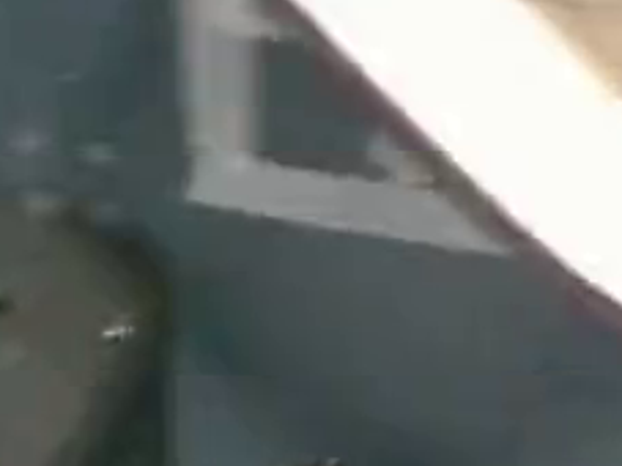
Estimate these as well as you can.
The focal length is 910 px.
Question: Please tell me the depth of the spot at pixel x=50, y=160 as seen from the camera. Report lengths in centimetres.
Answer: 54.6 centimetres

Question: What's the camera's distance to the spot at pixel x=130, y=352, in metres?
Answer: 0.526 metres

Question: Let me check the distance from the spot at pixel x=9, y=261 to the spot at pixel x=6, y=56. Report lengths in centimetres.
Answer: 11.3 centimetres

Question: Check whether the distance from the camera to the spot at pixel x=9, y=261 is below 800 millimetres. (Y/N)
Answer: Y

